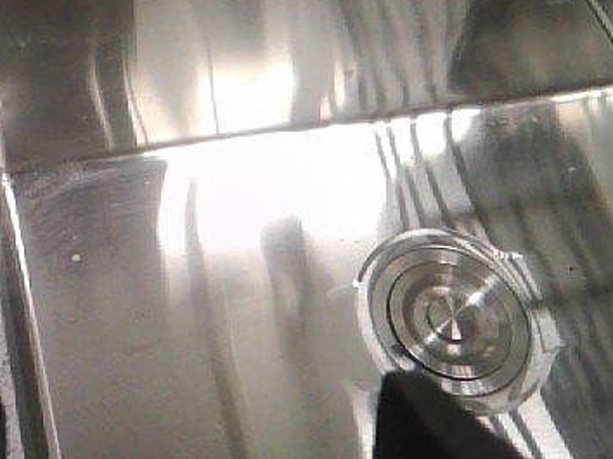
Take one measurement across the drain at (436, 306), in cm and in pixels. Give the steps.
Actual span ≈ 13.7 cm
Opposite edges: (361, 274), (550, 356)
Span in the image = √((550 - 361)² + (356 - 274)²) = 206 px
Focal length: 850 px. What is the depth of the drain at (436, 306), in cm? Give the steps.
Distance from the camera = focal length · actual span / span in the image = 850 · 13.7 / 206 = 56.5 cm
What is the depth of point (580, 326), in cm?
59.4
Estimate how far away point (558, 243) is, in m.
0.62
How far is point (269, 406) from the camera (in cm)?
53.5
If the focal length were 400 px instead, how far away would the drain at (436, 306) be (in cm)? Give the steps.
Distance from the camera = focal length · actual span / span in the image = 400 · 13.7 / 206 = 26.6 cm
